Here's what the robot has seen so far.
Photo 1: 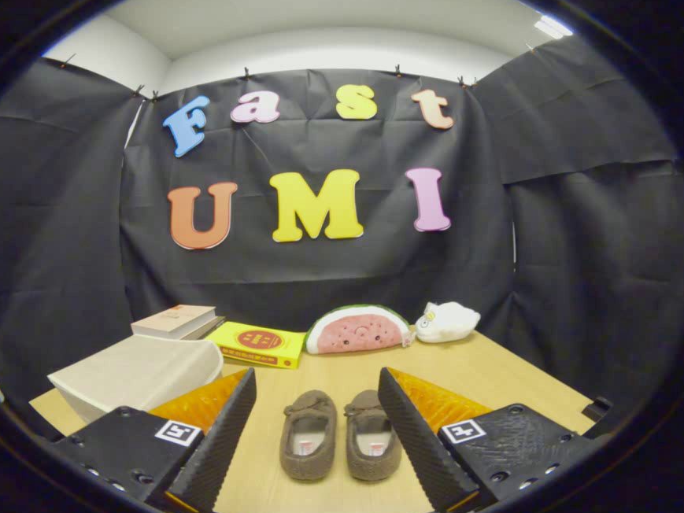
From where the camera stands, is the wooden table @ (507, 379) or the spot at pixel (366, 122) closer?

wooden table @ (507, 379)

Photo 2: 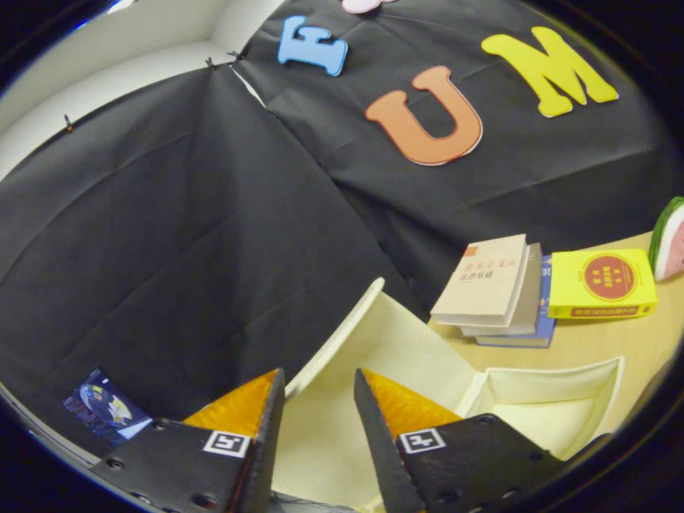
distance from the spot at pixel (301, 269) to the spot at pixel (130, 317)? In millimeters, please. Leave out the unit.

620

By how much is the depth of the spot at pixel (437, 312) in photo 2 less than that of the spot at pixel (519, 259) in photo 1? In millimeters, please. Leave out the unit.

474

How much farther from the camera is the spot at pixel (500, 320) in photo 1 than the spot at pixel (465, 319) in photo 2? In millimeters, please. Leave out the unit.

582

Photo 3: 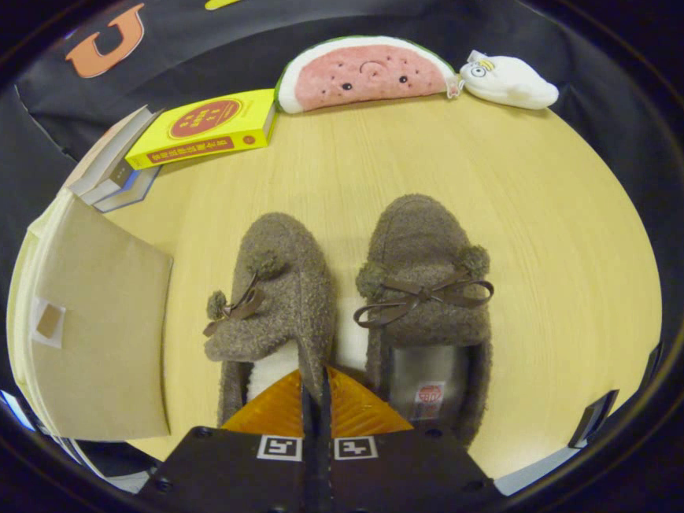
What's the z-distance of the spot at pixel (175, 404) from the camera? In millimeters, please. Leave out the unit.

169

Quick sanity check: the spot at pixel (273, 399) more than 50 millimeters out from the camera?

Yes.

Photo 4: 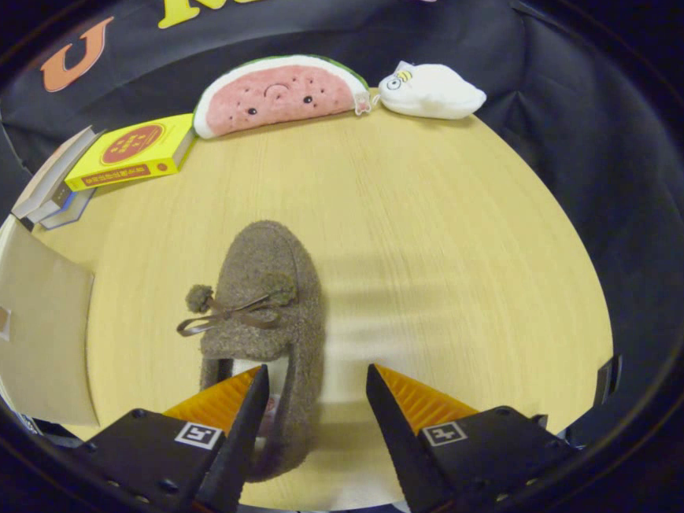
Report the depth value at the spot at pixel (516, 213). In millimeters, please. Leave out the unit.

280

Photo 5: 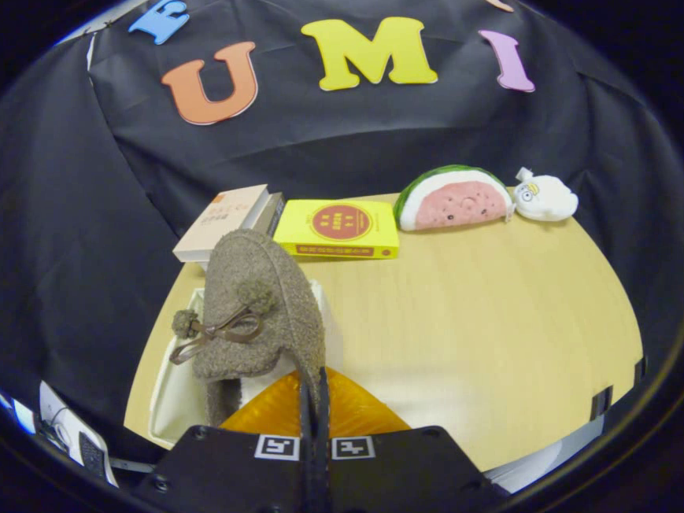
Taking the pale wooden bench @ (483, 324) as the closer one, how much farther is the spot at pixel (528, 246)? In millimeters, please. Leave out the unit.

121

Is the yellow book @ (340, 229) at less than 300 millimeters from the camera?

No.

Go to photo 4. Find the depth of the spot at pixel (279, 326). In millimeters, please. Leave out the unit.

147

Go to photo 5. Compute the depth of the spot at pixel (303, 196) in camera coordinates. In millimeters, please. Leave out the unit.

858

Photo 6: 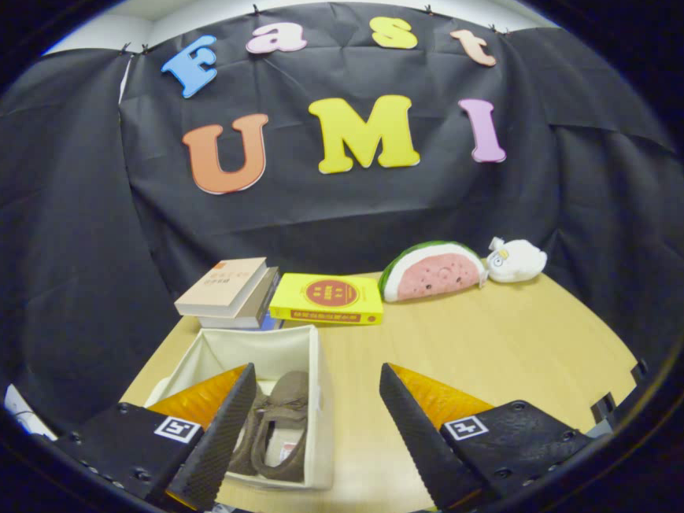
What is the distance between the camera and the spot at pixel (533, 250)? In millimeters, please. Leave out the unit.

618

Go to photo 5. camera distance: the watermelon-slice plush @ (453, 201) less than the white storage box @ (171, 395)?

No.

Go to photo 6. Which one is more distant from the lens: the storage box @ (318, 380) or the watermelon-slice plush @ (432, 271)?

watermelon-slice plush

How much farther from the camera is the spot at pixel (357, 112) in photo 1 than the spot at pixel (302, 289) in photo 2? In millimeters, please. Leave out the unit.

155

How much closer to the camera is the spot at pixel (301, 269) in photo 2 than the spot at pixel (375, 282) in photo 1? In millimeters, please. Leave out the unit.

174

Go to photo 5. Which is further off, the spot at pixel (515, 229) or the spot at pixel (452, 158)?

spot at pixel (452, 158)

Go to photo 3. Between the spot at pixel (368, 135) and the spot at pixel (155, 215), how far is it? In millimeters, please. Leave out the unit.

345

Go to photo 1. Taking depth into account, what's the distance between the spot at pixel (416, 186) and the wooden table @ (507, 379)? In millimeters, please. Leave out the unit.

886

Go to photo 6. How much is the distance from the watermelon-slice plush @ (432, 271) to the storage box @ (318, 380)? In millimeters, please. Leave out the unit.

462

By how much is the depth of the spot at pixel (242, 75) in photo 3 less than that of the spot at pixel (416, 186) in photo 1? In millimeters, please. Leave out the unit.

541

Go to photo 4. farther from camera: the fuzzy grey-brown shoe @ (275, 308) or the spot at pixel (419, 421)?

fuzzy grey-brown shoe @ (275, 308)

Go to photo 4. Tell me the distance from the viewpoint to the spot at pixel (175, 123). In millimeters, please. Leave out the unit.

342

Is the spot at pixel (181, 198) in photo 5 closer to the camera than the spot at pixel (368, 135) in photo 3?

No.

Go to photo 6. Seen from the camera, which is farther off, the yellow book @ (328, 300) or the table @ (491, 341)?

yellow book

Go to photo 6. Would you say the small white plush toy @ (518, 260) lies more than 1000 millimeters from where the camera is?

No.

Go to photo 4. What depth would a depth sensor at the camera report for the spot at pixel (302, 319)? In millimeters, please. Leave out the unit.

162

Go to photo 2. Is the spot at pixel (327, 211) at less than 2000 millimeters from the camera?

Yes.

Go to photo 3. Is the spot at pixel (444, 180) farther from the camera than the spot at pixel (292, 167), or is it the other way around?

spot at pixel (292, 167)

